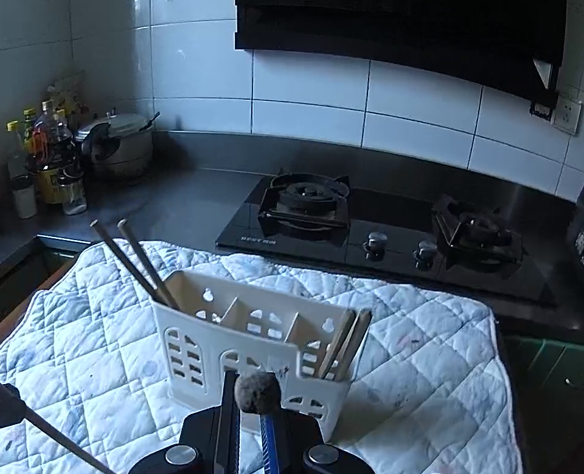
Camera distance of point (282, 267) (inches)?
25.4

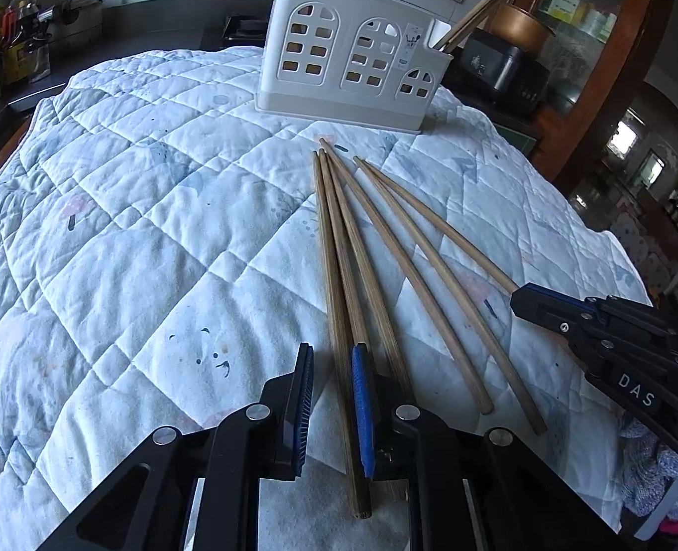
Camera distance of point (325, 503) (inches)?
3.7

